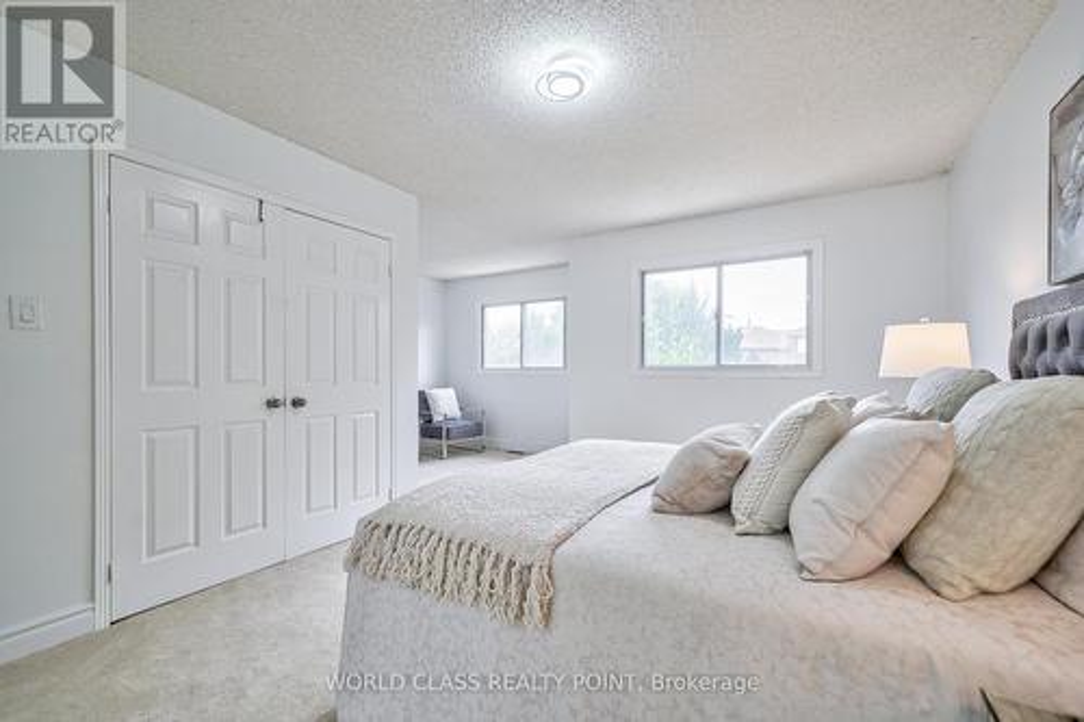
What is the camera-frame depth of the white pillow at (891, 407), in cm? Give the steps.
Opposite edges: (851, 422), (922, 413)
Actual size across the line of sight ≈ 20.7 cm
Apparent size = √((922 − 851)² + (422 − 413)²) = 72 px
Focal length ≈ 480 px
Distance from the camera = focal length × actual size ÷ apparent size = 480 × 20.7 ÷ 72 = 138.0 cm
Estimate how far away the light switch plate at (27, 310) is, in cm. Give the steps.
Opposite edges: (8, 312), (43, 312)
Actual size across the line of sight ≈ 13.3 cm
Apparent size = 43 − 8 = 35 px
Distance from the camera = focal length × actual size ÷ apparent size = 480 × 13.3 ÷ 35 = 182.4 cm
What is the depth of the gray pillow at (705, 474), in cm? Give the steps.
Opposite edges: (652, 509), (760, 427)
Actual size across the line of sight ≈ 39.4 cm
Apparent size = √((760 − 652)² + (509 − 427)²) = 136 px
Distance from the camera = focal length × actual size ÷ apparent size = 480 × 39.4 ÷ 136 = 139.1 cm
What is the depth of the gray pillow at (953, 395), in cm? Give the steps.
Opposite edges: (904, 402), (998, 378)
Actual size across the line of sight ≈ 30.5 cm
Apparent size = √((998 − 904)² + (402 − 378)²) = 97 px
Distance from the camera = focal length × actual size ÷ apparent size = 480 × 30.5 ÷ 97 = 150.9 cm
